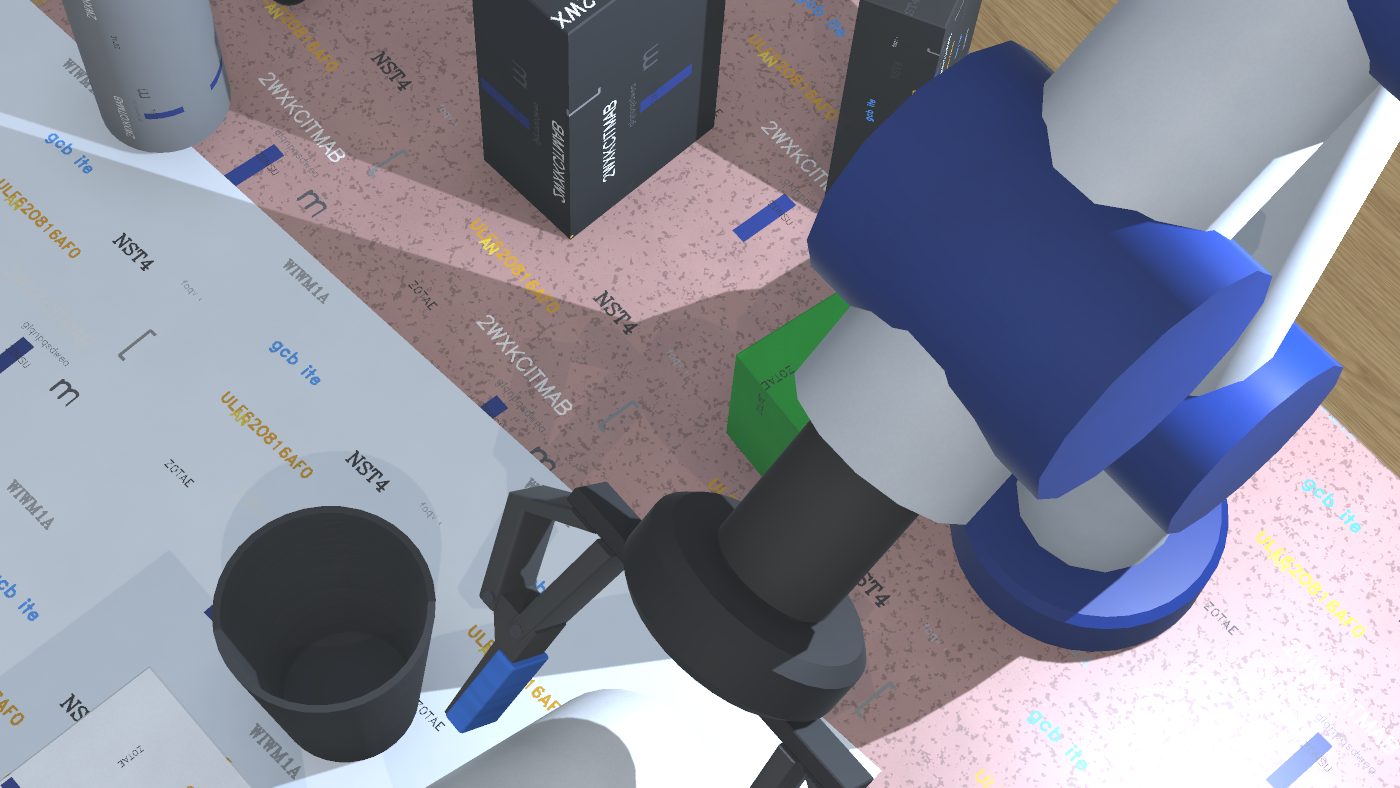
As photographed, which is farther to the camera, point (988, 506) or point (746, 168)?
point (746, 168)

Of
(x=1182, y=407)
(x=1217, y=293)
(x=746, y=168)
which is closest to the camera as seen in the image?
(x=1217, y=293)

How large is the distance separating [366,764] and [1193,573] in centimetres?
36.0

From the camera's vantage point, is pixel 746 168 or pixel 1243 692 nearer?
pixel 1243 692

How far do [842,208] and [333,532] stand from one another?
336 millimetres

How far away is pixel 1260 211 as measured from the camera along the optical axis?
0.686 meters

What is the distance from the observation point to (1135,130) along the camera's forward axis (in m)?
0.589

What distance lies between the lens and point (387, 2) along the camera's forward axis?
3.614 feet

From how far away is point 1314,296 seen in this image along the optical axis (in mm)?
2003

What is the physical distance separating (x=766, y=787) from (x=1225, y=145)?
24.0cm

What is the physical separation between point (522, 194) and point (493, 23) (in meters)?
0.121

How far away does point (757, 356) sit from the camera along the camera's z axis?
931 mm

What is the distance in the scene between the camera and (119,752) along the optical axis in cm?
73.3

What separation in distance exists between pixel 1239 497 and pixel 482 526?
0.342m

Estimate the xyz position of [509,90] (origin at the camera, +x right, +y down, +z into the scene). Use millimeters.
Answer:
(-85, -136, 982)

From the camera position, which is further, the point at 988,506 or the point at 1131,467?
the point at 988,506

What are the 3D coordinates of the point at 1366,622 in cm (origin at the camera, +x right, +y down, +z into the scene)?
(29.5, 10.1, 97.1)

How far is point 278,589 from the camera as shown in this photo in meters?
0.891

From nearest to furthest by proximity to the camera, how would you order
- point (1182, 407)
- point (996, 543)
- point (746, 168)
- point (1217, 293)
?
1. point (1217, 293)
2. point (1182, 407)
3. point (996, 543)
4. point (746, 168)

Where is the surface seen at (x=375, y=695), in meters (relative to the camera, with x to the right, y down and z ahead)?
(-0.123, 0.114, 0.829)

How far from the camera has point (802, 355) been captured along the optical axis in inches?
36.71

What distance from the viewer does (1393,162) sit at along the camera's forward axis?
2075 millimetres

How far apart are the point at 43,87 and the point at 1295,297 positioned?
24.63 inches
